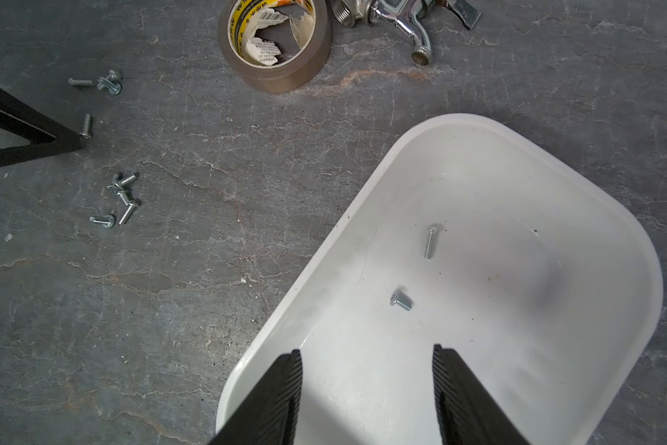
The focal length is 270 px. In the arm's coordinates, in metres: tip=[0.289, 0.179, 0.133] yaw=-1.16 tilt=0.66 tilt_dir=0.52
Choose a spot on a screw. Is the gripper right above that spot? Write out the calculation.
Screw: at (104, 220)
Where the gripper would land: (381, 319)
Offset right in the image ~ -0.249 m
Offset up in the image ~ 0.075 m
Image right, in the arm's axes = (cos(yaw), sin(yaw)) = (cos(-1.16), sin(-1.16)) = (0.399, -0.917)
Image up, in the arm's axes = (-sin(yaw), cos(yaw)) = (0.917, 0.399)
Move = offset right * image right + offset up * image up = -0.249 * (0.399, -0.917) + 0.075 * (0.917, 0.399) = (-0.031, 0.258) m
Target = tip + move = (0.289, 0.179) + (-0.031, 0.258) = (0.258, 0.437) m
Distance to move = sqrt((-0.031)**2 + 0.258**2) = 0.260 m
Lined up (within 0.02 m)? 0.260 >= 0.02, so no
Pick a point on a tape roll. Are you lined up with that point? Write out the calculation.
Tape roll: at (276, 78)
Where the gripper would land: (381, 319)
Offset right in the image ~ -0.088 m
Offset up in the image ~ 0.183 m
Image right, in the arm's axes = (cos(yaw), sin(yaw)) = (cos(-1.16), sin(-1.16)) = (0.399, -0.917)
Image up, in the arm's axes = (-sin(yaw), cos(yaw)) = (0.917, 0.399)
Move = offset right * image right + offset up * image up = -0.088 * (0.399, -0.917) + 0.183 * (0.917, 0.399) = (0.133, 0.154) m
Target = tip + move = (0.289, 0.179) + (0.133, 0.154) = (0.422, 0.333) m
Distance to move = sqrt(0.133**2 + 0.154**2) = 0.203 m
Lined up (within 0.02 m)? 0.203 >= 0.02, so no
